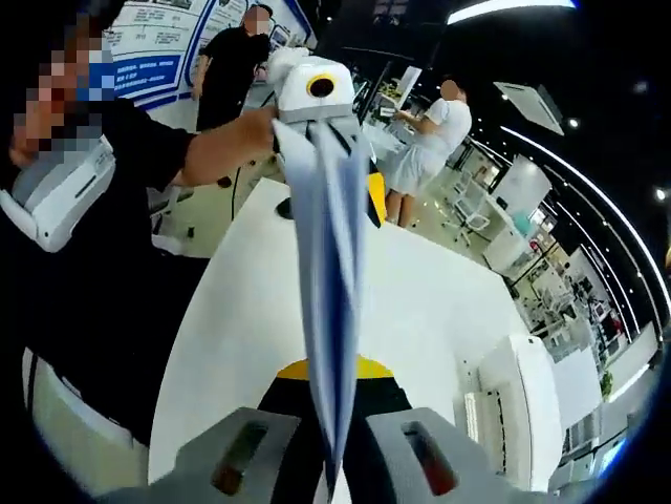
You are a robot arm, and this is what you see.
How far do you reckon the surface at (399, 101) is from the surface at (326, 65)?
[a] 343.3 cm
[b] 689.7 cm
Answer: a
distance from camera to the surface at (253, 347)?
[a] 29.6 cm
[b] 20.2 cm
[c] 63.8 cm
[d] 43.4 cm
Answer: a
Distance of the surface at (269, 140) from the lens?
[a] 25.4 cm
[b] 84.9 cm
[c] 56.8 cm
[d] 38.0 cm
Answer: a
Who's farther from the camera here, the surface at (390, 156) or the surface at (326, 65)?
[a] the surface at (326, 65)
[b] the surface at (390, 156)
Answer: b
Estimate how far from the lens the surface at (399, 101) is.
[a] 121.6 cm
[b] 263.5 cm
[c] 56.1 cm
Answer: b
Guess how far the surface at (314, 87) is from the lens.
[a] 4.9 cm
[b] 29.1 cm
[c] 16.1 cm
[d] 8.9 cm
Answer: c
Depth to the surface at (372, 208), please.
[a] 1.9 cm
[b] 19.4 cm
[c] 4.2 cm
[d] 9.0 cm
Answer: b
